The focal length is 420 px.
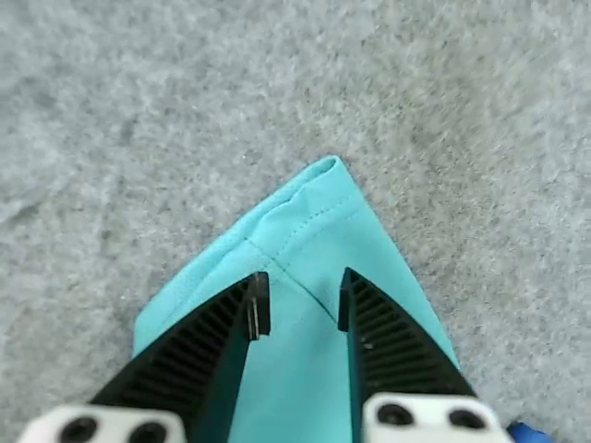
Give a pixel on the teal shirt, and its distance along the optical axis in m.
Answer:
(314, 230), 0.140 m

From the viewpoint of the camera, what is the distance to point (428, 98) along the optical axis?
14.5cm

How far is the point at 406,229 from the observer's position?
0.156m

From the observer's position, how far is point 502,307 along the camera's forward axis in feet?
0.590

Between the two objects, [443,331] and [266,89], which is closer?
[266,89]

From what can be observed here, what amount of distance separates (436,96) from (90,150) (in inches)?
4.44

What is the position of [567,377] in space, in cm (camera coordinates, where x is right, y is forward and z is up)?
(13.7, 20.4, -7.8)

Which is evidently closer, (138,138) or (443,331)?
(138,138)

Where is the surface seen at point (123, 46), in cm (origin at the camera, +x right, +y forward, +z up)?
(-4.5, 11.6, 4.7)

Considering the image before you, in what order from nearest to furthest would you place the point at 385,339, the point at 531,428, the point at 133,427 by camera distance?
the point at 133,427, the point at 385,339, the point at 531,428

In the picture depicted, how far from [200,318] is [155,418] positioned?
0.035m

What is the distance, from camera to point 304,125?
13.5cm

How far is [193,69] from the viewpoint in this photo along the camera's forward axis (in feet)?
0.402

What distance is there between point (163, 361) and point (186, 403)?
0.014m

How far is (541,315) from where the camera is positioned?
0.616 ft

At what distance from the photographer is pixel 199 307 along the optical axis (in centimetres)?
11.0

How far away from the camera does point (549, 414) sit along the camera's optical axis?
0.680ft

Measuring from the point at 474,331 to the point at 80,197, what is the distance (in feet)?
0.525
